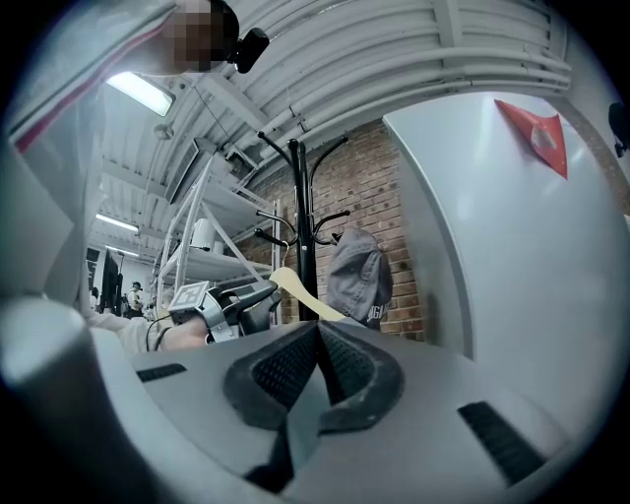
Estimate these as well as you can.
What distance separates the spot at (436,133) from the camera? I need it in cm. 16.6 centimetres
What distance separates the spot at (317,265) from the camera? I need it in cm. 94.4 centimetres
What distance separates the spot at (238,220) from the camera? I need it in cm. 116.6 centimetres
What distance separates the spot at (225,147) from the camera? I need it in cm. 135.9 centimetres
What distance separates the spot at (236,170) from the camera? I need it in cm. 145.5 centimetres
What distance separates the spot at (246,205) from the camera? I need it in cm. 98.7 centimetres
